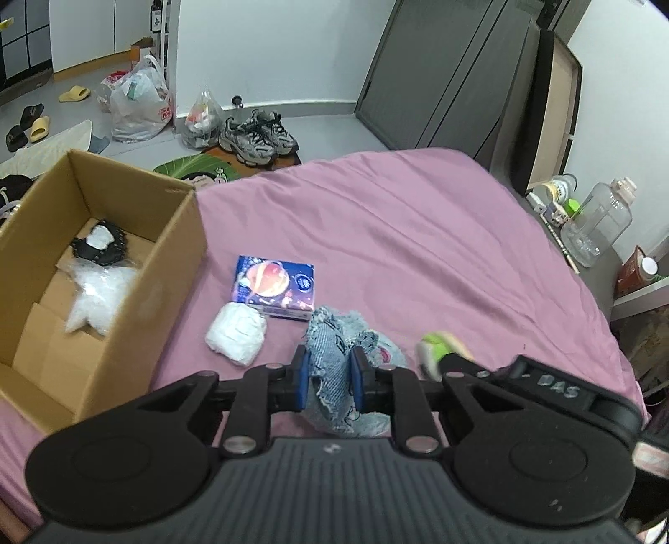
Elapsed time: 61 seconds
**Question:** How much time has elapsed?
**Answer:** 61 seconds have elapsed.

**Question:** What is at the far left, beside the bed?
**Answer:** It is an open cardboard box with a few items inside.

**Question:** How far does the camera sit from the white bag at (98, 297)? No need to be exact. Answer in a sentence.
**Answer:** I'd say 0.20 metres.

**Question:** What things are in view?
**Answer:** A bed, an open cardboard box, a small printed box, a bundle of denim, a white bundle, shoes, slippers, plastic bags, a clear bottle and a black gripper.

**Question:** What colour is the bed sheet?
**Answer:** Pinkish purple

